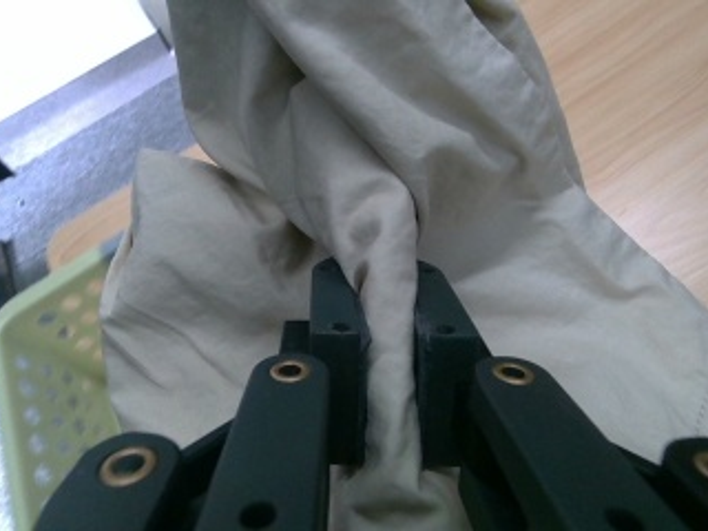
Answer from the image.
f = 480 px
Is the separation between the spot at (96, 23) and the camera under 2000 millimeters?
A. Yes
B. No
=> A
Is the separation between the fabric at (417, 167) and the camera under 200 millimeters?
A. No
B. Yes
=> B
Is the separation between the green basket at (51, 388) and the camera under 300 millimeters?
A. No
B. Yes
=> B
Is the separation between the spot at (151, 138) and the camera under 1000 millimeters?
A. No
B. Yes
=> A
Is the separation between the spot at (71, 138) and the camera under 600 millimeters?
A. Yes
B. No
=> B
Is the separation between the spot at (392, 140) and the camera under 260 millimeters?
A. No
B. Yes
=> B
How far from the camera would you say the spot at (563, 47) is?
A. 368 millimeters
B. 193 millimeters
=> A
